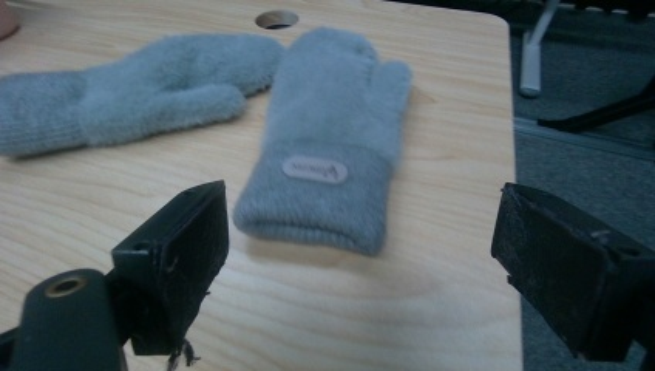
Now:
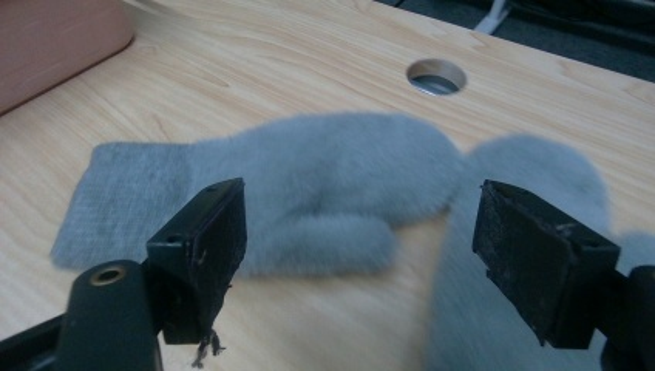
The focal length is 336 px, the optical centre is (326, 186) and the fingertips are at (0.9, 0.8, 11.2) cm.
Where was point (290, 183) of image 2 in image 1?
[161, 70]
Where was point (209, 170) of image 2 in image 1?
[100, 77]
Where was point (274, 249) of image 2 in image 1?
[155, 108]
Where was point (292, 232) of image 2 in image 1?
[168, 98]
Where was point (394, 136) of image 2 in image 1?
[236, 41]
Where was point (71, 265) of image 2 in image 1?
out of view
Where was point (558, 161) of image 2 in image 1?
[342, 36]
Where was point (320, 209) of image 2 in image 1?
[187, 86]
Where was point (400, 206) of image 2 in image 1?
[243, 76]
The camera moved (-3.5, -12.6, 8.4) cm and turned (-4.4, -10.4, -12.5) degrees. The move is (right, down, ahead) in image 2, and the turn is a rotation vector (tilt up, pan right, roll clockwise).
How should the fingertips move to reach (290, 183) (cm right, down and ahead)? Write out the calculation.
In image 1: (161, 70)
Lens distortion: small
Corrected for the turn = (161, 70) rotated by (4.4, 10.4, 12.5) degrees = (257, 23)
Parallax in y = 23 - 183 = -160 px
Pixels from centre = 23 - 186 = -163 px
Depth = (focal length * move down - pixels from centre * move ahead) / parallax = (336 * (-12.6) - (-163) * 8.4) / (-160) = (-4233.6 - (-1369.2)) / (-160) = -2864.4 / (-160) = 17.9 cm
Right of the camera = (x - centre x) * depth / focal length = (290 - 326) * 17.9 / 336 = -1.9 cm
Down from the camera = (y - centre y) * depth / focal length = (183 - 186) * 17.9 / 336 = -0.2 cm
From the fingertips = (right, down, depth) - fingertips = (-1.9, -0.2, 17.9) - (0.9, 0.8, 11.2) = (-2.8, -1.0, 6.7) cm
Between the fingers? no
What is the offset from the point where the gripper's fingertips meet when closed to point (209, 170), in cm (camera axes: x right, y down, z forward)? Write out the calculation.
In image 1: (100, 77)
Lens distortion: small
Corrected for the turn = (100, 77) rotated by (4.4, 10.4, 12.5) degrees = (203, 22)
Parallax in y = 22 - 170 = -148 px
Pixels from centre = 22 - 186 = -164 px
Depth = (focal length * move down - pixels from centre * move ahead) / parallax = (336 * (-12.6) - (-164) * 8.4) / (-148) = (-4233.6 - (-1377.6)) / (-148) = -2856 / (-148) = 19.3 cm
Right of the camera = (x - centre x) * depth / focal length = (209 - 326) * 19.3 / 336 = -6.7 cm
Down from the camera = (y - centre y) * depth / focal length = (170 - 186) * 19.3 / 336 = -0.9 cm
From the fingertips = (right, down, depth) - fingertips = (-6.7, -0.9, 19.3) - (0.9, 0.8, 11.2) = (-7.6, -1.7, 8.1) cm
Between the fingers? no
